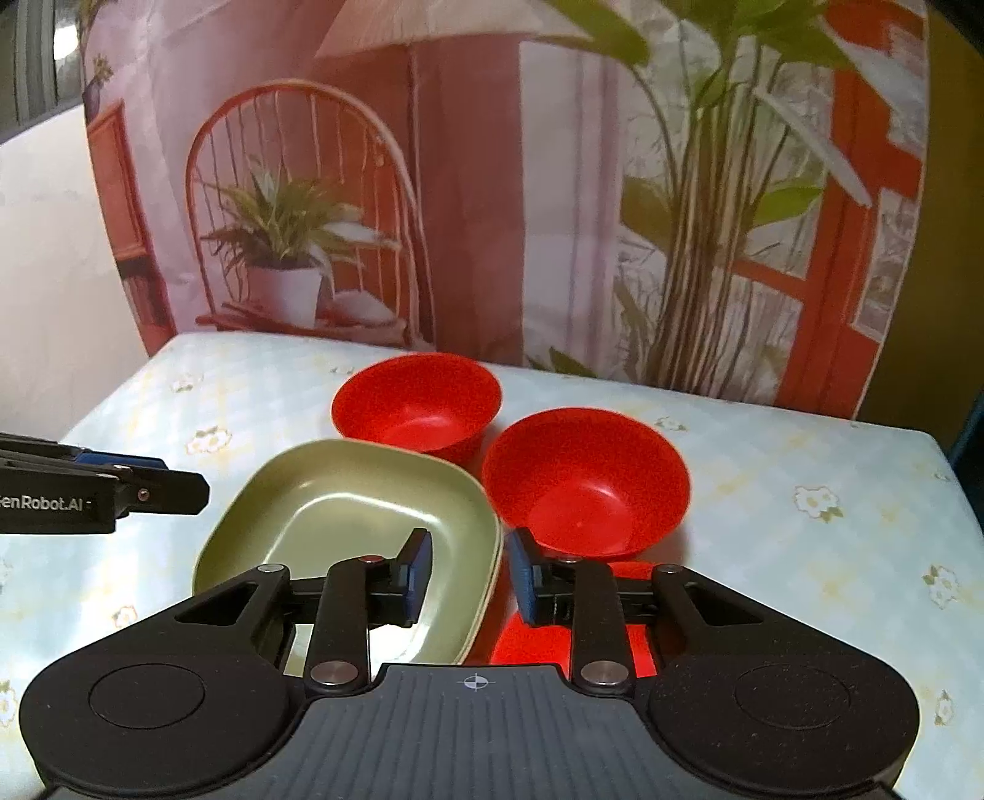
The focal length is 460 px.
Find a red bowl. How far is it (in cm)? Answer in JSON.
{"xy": [596, 484], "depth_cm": 29.2}
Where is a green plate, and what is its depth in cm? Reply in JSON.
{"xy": [329, 501], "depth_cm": 27.8}
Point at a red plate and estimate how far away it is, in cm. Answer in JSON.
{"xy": [521, 642], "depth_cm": 18.0}
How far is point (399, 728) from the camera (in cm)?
4.6
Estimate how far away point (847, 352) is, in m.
0.34
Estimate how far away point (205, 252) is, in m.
0.59
